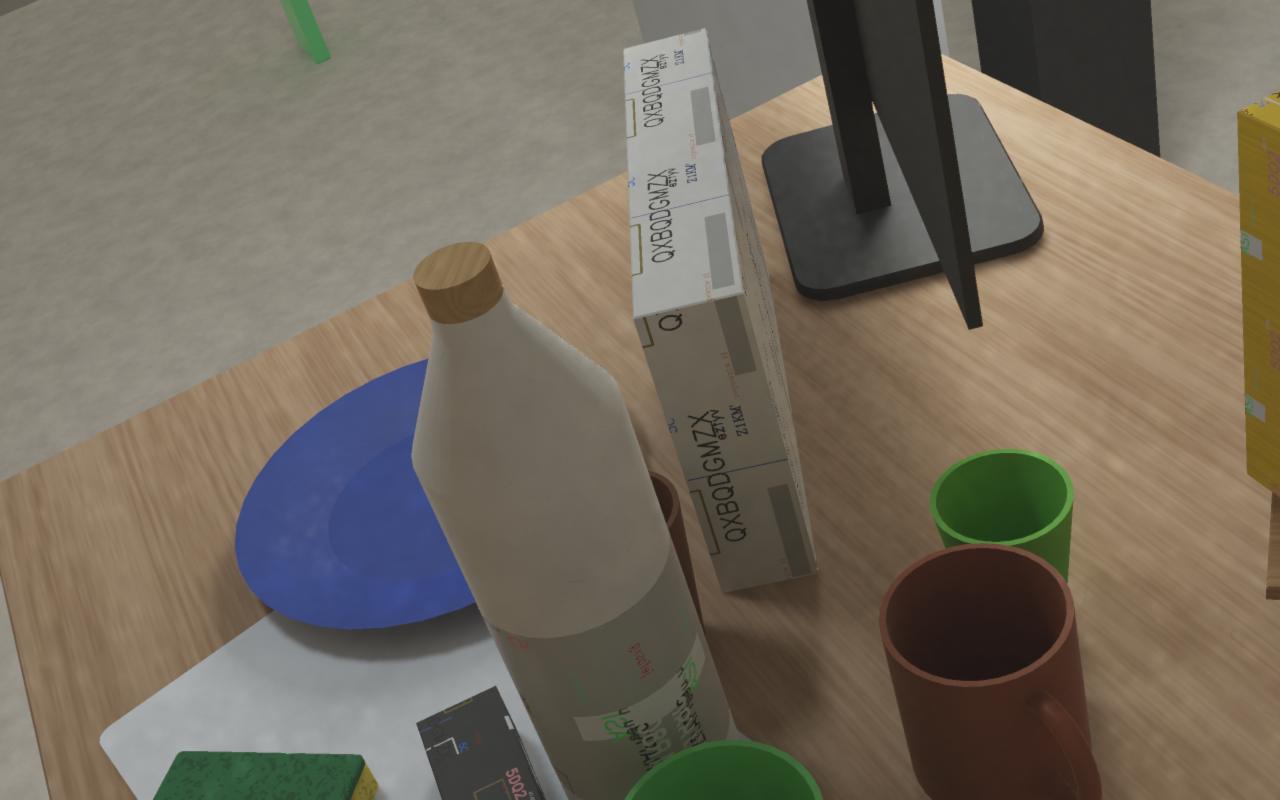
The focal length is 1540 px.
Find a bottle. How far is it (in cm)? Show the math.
Location: (559, 535)
Edges: (456, 559), (647, 470)
Size in the image = √((647 − 456)² + (559 − 470)²) = 211 px
Physical size ≈ 8.5 cm
Distance = focal length × physical size / size in the image = 1540 × 8.5 / 211 = 62.0 cm
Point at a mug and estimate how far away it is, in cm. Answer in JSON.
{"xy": [981, 638], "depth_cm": 72.6}
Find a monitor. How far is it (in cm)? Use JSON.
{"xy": [873, 209], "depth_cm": 108.0}
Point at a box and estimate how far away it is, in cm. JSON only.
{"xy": [711, 316], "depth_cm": 72.9}
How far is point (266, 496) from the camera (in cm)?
98.9
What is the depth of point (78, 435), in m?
2.71
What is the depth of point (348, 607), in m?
0.89
